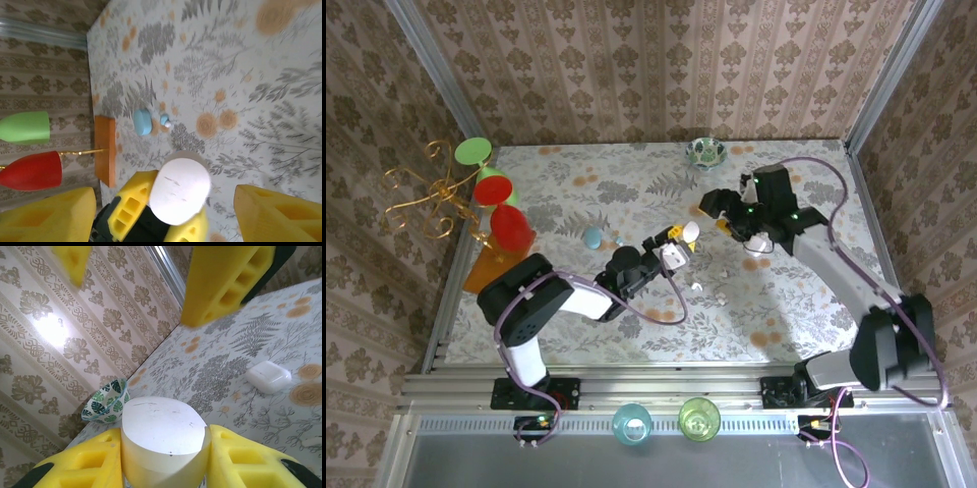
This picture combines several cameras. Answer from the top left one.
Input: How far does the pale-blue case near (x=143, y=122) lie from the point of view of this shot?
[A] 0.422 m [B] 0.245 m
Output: [A] 0.422 m
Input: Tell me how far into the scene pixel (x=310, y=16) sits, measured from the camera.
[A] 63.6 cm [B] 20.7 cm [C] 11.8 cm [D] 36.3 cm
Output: [B] 20.7 cm
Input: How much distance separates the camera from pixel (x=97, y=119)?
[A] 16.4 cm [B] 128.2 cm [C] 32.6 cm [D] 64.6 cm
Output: [D] 64.6 cm
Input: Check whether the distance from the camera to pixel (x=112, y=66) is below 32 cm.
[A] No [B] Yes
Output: [A] No
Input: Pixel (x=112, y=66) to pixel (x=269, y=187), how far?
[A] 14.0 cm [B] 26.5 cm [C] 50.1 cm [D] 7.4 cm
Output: [C] 50.1 cm
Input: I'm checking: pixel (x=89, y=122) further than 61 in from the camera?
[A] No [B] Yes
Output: [A] No
